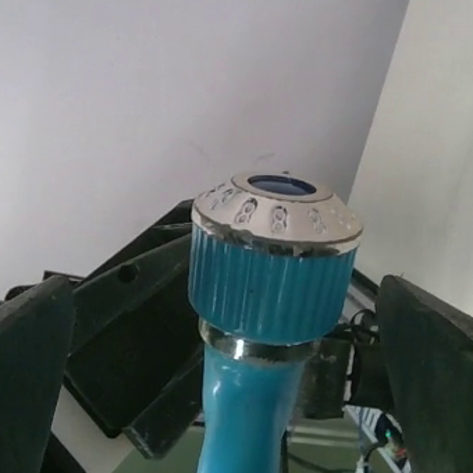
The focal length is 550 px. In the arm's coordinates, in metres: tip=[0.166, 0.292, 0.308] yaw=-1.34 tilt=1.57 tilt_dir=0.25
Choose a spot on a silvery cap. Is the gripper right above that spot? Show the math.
Silvery cap: pixel (274, 256)
Where the gripper would land: right of the image
Offset right in the image ≈ 0.032 m, ignoring height (the point only appears left of the landing spot because of the viewpoint)
Offset up in the image ≈ -0.011 m
Image right, in the arm's axes = (cos(yaw), sin(yaw)) = (cos(-1.34), sin(-1.34)) = (0.229, -0.973)
Image up, in the arm's axes = (-sin(yaw), cos(yaw)) = (0.973, 0.229)
Move = offset right × image right + offset up × image up = 0.032 × (0.229, -0.973) + (-0.011) × (0.973, 0.229) = (-0.003, -0.034) m
Goal = tip + move = (0.166, 0.292) + (-0.003, -0.034) = (0.163, 0.258) m
Length of the move = √((-0.003)² + (-0.034)²) = 0.034 m
Lined up (within 0.02 m)? 0.034 ≥ 0.02, so no
